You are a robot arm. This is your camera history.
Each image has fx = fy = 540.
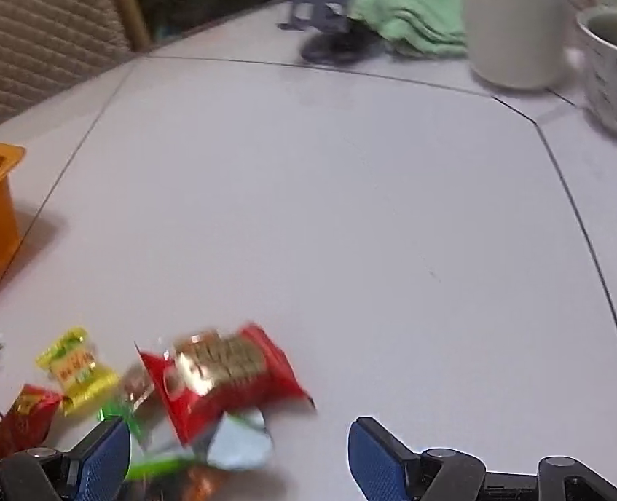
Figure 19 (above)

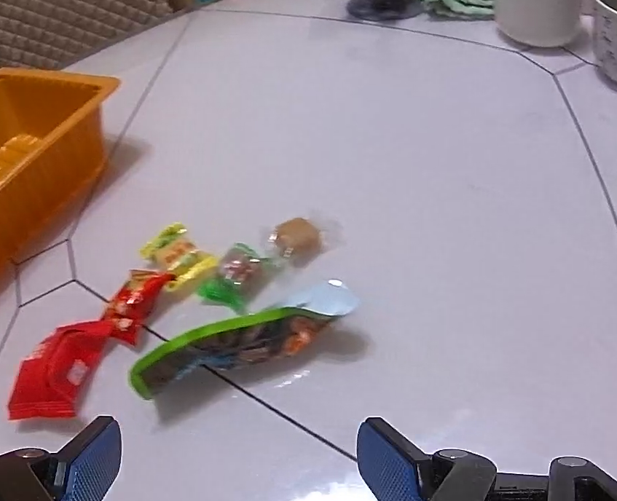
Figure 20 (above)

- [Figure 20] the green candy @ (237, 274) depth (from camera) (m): 0.29
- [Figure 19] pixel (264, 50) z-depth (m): 0.51
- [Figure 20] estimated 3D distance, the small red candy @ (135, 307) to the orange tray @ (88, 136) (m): 0.17
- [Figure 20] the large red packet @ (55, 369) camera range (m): 0.26
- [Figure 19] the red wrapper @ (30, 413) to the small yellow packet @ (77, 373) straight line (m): 0.03
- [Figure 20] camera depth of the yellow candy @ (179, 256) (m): 0.32
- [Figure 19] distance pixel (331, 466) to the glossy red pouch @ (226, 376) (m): 0.06
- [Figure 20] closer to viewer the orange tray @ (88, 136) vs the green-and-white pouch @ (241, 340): green-and-white pouch
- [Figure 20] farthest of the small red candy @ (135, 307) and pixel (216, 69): pixel (216, 69)
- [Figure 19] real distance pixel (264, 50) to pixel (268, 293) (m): 0.32
